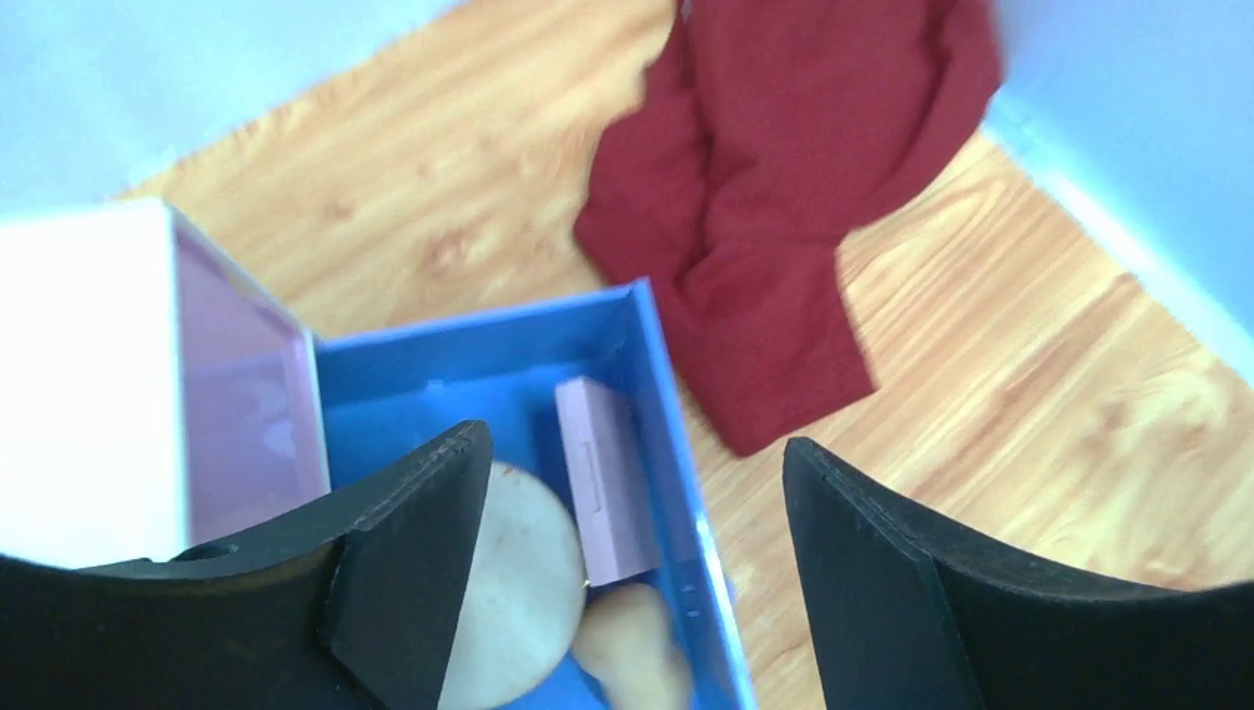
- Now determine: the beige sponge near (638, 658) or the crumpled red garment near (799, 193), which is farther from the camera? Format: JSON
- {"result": "crumpled red garment"}
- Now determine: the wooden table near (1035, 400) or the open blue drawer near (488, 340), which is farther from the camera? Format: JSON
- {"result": "wooden table"}
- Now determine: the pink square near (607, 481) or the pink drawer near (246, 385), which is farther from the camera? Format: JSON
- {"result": "pink square"}
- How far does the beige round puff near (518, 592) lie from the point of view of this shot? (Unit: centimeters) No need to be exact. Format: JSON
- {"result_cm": 23}
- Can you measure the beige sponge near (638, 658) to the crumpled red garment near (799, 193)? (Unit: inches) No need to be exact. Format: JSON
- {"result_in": 12}
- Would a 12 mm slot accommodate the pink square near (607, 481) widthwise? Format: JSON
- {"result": false}
